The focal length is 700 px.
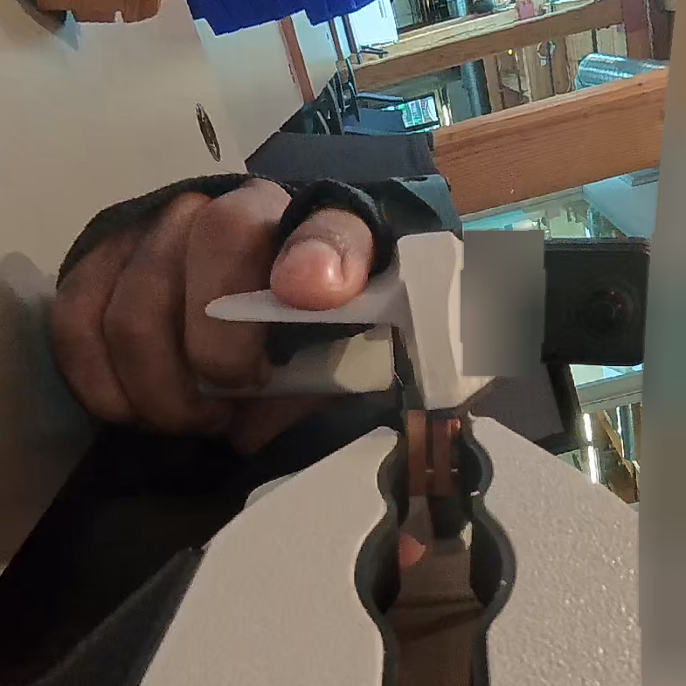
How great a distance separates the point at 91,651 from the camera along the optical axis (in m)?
0.078

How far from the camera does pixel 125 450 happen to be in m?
0.265

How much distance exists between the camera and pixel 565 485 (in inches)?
3.96

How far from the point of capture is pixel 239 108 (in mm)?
1003

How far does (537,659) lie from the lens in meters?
0.070

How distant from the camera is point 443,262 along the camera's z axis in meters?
0.153

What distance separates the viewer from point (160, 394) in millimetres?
217

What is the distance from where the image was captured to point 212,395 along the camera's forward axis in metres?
0.219
